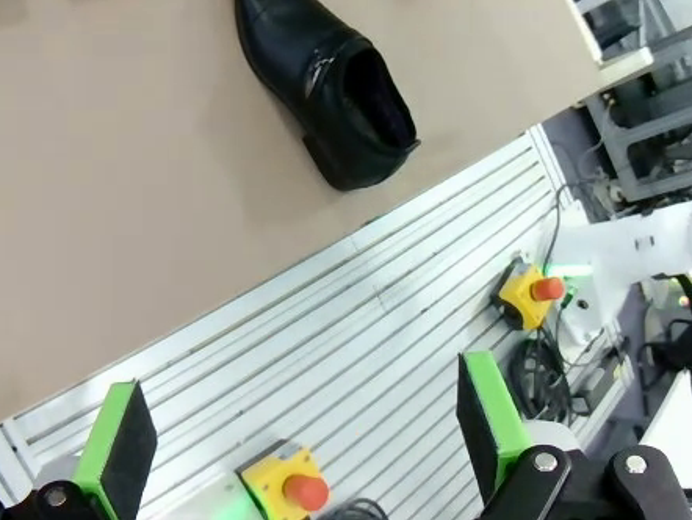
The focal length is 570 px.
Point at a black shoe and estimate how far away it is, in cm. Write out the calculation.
Position in the image: (326, 72)
Opposite edges: (276, 93), (362, 36)
Span in the image = sqrt((362 - 276)^2 + (93 - 36)^2) = 103 px
Physical span: about 10.0 cm
Distance = focal length * physical span / span in the image = 570 * 10.0 / 103 = 55.3 cm
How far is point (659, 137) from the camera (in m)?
2.45
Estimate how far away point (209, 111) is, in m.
0.53
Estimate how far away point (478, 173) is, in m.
0.90
